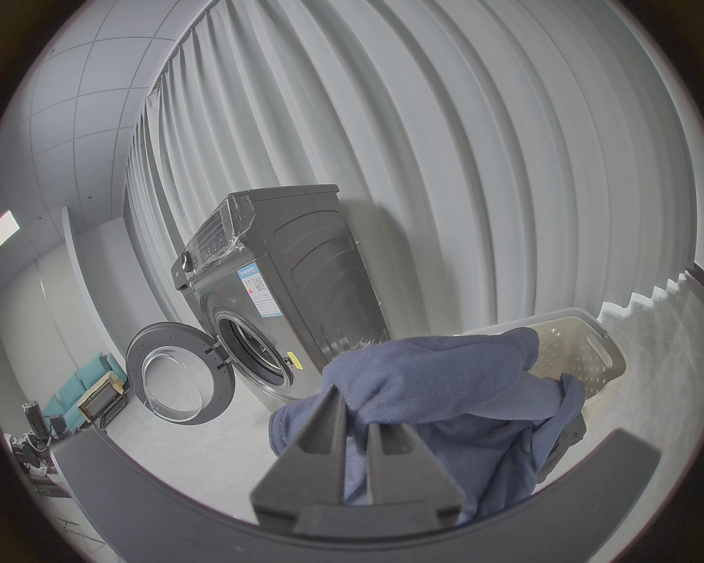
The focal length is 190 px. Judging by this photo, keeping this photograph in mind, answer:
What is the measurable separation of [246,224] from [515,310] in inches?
38.67

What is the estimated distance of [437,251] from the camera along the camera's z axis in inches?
29.18

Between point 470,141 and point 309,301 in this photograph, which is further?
point 470,141

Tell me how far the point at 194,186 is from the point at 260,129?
0.73 m

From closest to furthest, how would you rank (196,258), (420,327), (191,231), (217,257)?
(217,257) < (196,258) < (420,327) < (191,231)

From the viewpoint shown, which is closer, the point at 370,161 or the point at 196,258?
the point at 196,258

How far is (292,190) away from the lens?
41.1 centimetres

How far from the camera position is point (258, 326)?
420 millimetres

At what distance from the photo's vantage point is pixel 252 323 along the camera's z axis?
43.2 cm

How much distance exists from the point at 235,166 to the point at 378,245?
0.91m

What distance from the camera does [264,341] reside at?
449 mm

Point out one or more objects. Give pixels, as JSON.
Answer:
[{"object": "basket", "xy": [580, 345]}, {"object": "blue garment", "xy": [441, 389]}]

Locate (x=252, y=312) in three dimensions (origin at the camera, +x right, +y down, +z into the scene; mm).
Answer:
(-220, 70, 387)

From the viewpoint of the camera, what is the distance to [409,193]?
0.65 m

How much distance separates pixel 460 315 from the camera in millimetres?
810

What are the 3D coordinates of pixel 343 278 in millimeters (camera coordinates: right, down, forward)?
(-25, -7, 546)

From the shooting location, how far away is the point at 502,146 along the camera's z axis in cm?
43.5

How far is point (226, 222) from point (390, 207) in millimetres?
567
